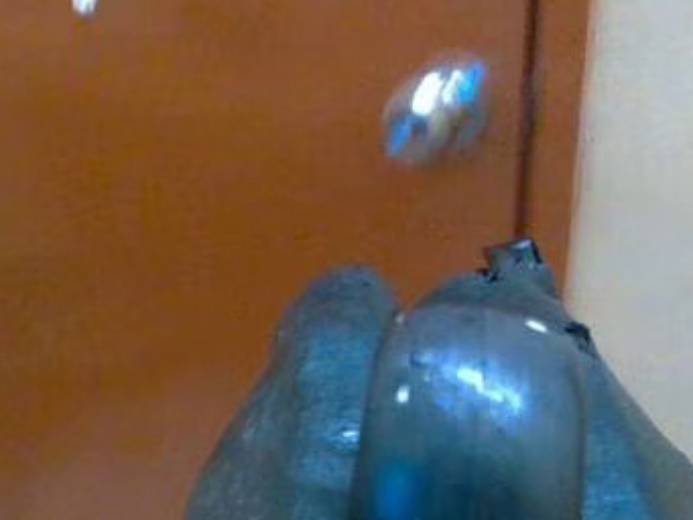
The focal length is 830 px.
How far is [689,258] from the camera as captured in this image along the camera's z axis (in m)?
0.502

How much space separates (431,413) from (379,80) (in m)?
0.509

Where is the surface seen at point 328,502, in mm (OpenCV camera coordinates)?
(-1, 18, 61)

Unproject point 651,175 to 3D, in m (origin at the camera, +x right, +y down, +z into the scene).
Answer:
(0.186, -0.052, 0.497)

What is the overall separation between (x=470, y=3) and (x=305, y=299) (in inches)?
18.22

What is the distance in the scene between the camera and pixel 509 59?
19.86 inches

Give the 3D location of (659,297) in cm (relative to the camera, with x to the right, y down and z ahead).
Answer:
(19.9, 2.3, 52.0)

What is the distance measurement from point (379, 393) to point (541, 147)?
48.7cm

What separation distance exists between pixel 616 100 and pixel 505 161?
78mm

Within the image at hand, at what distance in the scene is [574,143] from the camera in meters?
0.516

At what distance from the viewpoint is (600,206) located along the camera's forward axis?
0.520 meters

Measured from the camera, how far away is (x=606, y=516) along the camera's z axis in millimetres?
61

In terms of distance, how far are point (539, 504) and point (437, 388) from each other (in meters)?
0.010

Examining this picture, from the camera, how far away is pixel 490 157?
530 mm

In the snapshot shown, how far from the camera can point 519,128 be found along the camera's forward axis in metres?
0.516

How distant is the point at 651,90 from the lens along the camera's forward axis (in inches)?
18.96

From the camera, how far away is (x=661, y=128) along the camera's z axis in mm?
486
